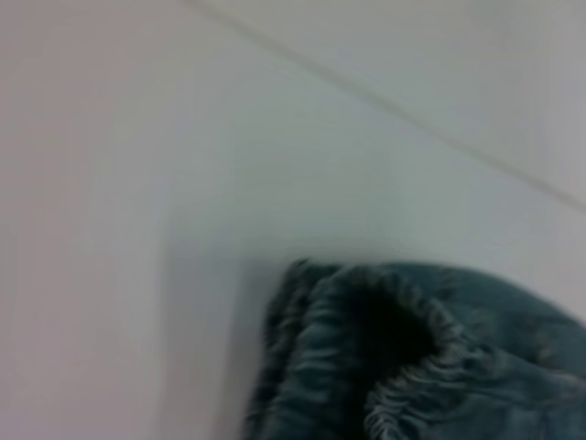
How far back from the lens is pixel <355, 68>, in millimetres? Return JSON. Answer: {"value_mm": 342}
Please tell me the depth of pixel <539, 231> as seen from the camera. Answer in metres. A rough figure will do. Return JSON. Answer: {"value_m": 0.38}
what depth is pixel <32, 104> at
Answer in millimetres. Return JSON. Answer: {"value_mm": 214}
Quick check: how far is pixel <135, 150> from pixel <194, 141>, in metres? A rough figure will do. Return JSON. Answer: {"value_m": 0.03}
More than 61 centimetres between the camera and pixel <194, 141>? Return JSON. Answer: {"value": false}
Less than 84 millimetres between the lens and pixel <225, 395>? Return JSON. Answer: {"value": false}
